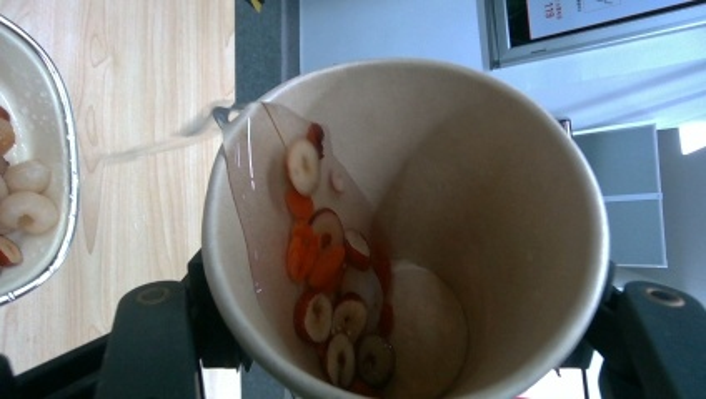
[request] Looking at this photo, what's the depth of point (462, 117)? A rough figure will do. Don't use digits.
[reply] Ninety-nine millimetres
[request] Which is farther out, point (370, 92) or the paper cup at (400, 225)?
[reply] The paper cup at (400, 225)
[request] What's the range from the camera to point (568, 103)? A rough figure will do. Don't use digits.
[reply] One thousand four hundred eighty-five millimetres
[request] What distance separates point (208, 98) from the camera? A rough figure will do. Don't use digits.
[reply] Four hundred sixty millimetres
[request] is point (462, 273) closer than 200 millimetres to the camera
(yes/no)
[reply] Yes
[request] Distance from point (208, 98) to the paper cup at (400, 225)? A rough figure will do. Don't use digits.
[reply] Three hundred ninety-four millimetres
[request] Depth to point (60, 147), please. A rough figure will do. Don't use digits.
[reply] One hundred ninety-two millimetres
